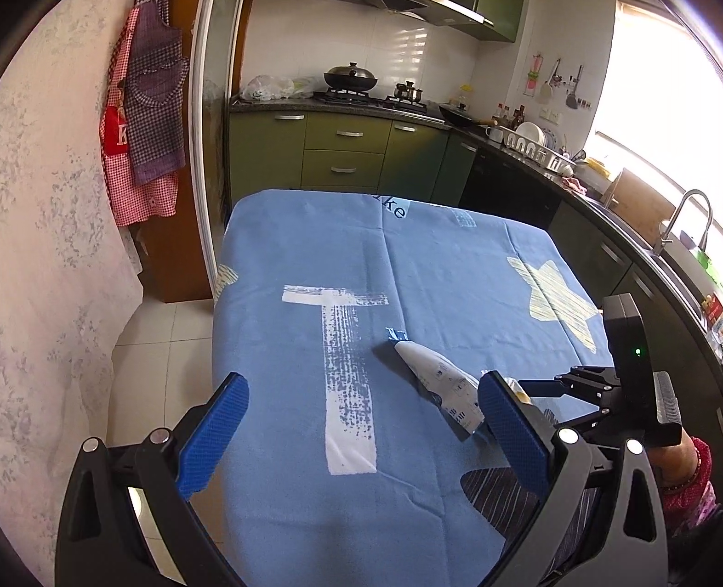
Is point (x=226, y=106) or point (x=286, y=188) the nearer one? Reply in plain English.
Closer: point (x=226, y=106)
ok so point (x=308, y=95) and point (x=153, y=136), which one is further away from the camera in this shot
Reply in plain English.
Point (x=308, y=95) is further.
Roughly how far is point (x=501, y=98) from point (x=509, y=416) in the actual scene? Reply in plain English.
It comes to 2.17 meters.
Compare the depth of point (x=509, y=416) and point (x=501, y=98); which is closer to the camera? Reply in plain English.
Point (x=509, y=416) is nearer the lens.
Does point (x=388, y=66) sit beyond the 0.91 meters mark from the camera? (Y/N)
Y
